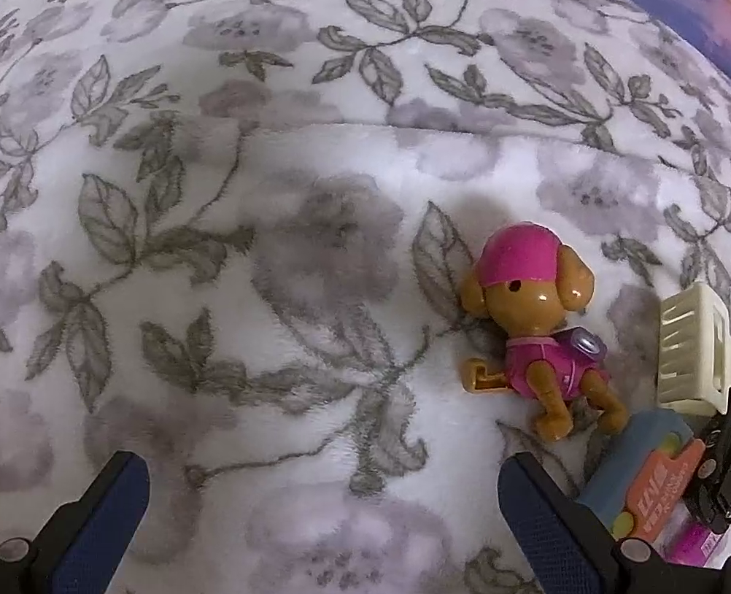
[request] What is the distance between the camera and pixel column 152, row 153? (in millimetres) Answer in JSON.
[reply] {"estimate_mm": 180}
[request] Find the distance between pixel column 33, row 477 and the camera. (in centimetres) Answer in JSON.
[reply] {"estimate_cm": 13.3}
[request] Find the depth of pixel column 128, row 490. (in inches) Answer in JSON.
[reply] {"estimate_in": 3.6}
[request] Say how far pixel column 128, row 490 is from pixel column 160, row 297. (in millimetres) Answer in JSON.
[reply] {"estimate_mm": 87}
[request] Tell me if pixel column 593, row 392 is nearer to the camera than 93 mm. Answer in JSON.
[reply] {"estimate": false}
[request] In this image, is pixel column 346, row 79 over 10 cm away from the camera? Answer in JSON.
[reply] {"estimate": true}
